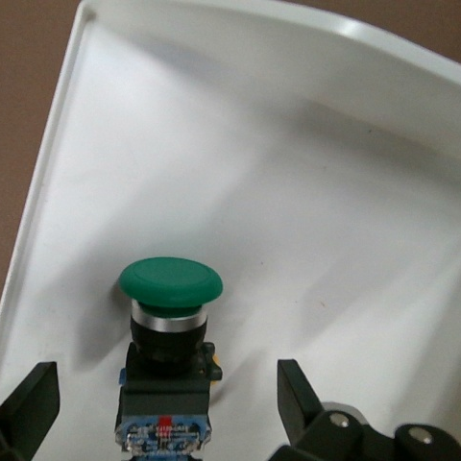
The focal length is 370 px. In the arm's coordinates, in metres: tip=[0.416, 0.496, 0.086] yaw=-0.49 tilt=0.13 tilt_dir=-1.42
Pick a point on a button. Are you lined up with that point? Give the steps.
Button: pixel (171, 284)
Spot straight below the gripper: (167, 367)
Gap right in the image ≈ 0.002 m
Gap up in the image ≈ 0.044 m
Image right, in the arm's axes = (cos(yaw), sin(yaw)) = (cos(-0.49), sin(-0.49)) = (0.882, -0.471)
Image up, in the arm's axes = (-sin(yaw), cos(yaw)) = (0.471, 0.882)
Move = gap right × image right + gap up × image up = 0.002 × (0.882, -0.471) + 0.044 × (0.471, 0.882) = (0.022, 0.038) m
Goal = tip + move = (0.416, 0.496) + (0.022, 0.038) = (0.438, 0.534) m
Distance to move = √(0.022² + 0.038²) = 0.044 m
Lined up (within 0.02 m)? 0.044 ≥ 0.02, so no
